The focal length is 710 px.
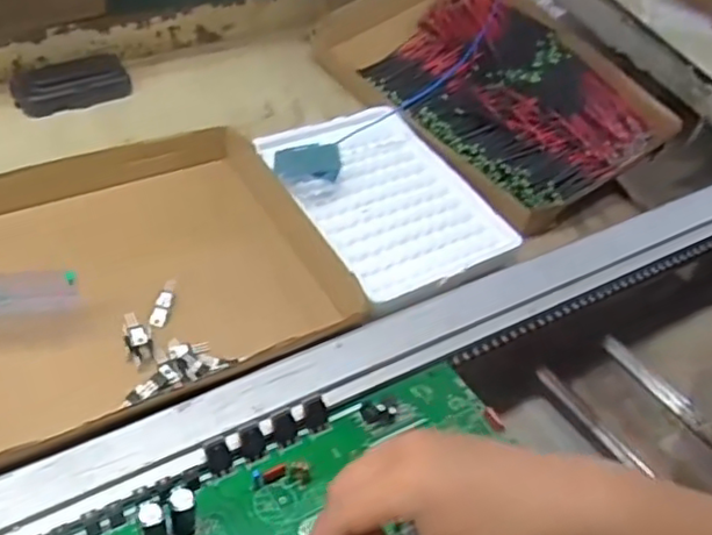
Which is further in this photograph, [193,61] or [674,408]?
[193,61]

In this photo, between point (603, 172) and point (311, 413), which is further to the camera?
point (603, 172)

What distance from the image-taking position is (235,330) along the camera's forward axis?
51.8 cm

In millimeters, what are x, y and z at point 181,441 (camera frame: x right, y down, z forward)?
(-108, 108, 424)

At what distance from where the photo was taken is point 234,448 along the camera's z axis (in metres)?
0.431

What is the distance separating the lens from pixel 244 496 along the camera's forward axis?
0.420 m

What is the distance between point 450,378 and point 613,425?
235 mm

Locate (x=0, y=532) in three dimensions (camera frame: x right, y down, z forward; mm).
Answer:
(-197, 147, 369)

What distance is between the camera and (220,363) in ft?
1.597

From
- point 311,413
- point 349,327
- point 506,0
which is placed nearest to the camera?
point 311,413

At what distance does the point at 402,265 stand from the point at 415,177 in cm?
11.1

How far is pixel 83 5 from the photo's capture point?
2.508 metres

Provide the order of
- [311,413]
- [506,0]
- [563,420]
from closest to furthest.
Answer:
[311,413] → [563,420] → [506,0]

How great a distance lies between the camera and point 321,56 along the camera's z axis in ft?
2.484

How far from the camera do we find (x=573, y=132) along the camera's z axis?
729 millimetres

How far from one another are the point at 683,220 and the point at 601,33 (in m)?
0.331

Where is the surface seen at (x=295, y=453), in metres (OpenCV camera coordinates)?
(-0.040, 0.119, 0.448)

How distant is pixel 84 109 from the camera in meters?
0.652

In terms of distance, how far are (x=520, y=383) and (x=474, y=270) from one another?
0.119 metres

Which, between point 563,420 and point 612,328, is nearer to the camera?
point 563,420

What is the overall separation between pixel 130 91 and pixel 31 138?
11.3 cm

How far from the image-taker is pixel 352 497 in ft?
1.022

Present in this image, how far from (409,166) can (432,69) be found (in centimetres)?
13.4
